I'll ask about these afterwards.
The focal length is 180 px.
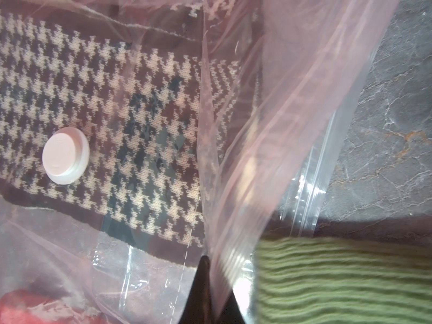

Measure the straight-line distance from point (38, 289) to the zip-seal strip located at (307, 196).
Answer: Close to 32.9 centimetres.
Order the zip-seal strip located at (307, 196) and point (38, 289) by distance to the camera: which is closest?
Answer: The zip-seal strip located at (307, 196) is the nearer one.
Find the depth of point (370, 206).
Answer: That's 17.4 centimetres.
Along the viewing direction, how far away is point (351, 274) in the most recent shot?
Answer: Approximately 15.3 centimetres.
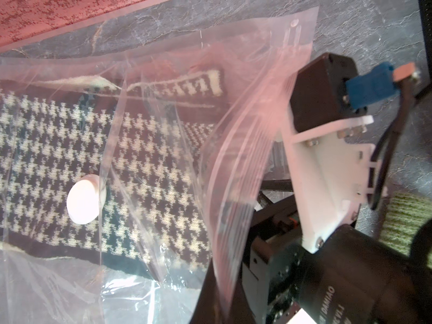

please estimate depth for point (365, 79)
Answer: Around 7.9 centimetres.
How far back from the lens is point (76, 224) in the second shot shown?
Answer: Maybe 23.3 centimetres.
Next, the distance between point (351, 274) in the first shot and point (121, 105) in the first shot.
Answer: approx 25.3 centimetres
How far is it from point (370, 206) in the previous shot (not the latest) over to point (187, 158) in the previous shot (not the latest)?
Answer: Best guess: 17.9 centimetres.
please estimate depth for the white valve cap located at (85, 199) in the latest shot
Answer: 22.4 centimetres from the camera.
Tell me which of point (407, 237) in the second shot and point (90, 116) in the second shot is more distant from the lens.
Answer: Point (90, 116) in the second shot, by depth.
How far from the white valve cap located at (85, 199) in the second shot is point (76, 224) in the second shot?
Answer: About 3.7 centimetres.
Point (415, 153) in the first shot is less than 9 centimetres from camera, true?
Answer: no
